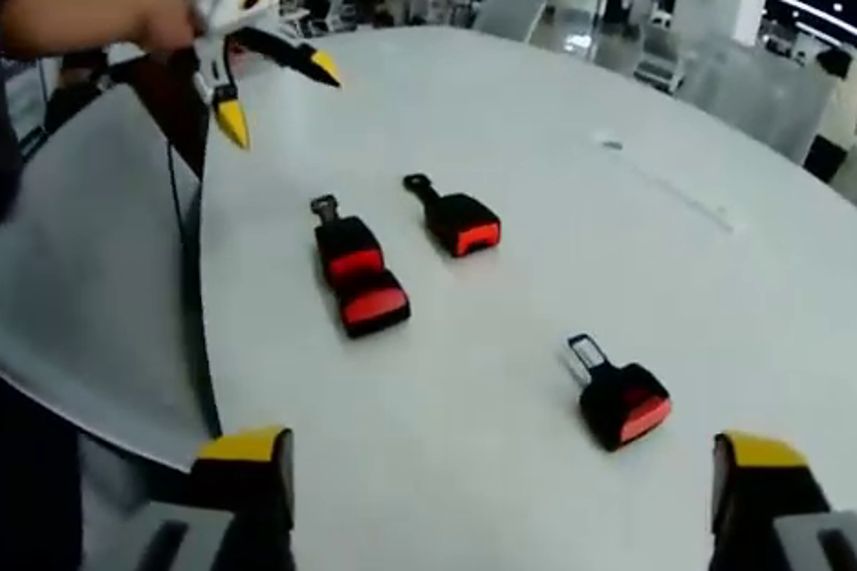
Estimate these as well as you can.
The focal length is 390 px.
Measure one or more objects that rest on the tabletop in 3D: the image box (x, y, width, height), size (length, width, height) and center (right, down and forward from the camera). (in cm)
1. black seat belt buckle: [568, 333, 104, 119], [8.0, 4.5, 3.3], [11.3, 7.1, 22.6] cm
2. black seat belt buckle: [335, 269, 75, 70], [4.8, 4.1, 3.2], [-4.3, 1.5, 28.5] cm

